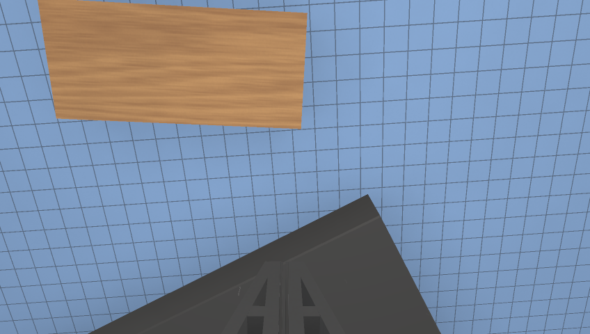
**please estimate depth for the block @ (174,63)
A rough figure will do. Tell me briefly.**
Roughly 144 mm.

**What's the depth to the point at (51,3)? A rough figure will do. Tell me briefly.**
Roughly 137 mm from the viewpoint.

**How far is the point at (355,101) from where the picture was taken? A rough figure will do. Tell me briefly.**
Approximately 179 mm.

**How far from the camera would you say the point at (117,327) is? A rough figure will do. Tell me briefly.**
I'd say 205 mm.

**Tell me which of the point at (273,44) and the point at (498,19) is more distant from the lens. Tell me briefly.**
the point at (498,19)

